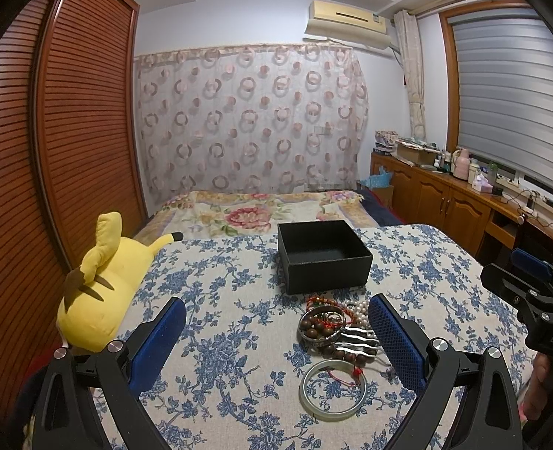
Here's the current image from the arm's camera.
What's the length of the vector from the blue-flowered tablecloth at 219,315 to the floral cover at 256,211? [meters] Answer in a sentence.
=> The distance separating the blue-flowered tablecloth at 219,315 and the floral cover at 256,211 is roughly 1.063 m.
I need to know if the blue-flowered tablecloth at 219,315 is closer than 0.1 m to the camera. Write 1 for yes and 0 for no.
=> 0
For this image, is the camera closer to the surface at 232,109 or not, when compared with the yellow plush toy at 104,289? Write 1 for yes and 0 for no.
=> 0
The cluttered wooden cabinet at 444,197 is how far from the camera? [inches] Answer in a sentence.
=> Relative to the camera, the cluttered wooden cabinet at 444,197 sits at a depth of 50.7 in.
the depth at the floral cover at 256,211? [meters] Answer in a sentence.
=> The floral cover at 256,211 is at a depth of 1.330 m.
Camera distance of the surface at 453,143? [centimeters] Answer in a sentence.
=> From where the picture was taken, the surface at 453,143 is about 148.8 cm away.
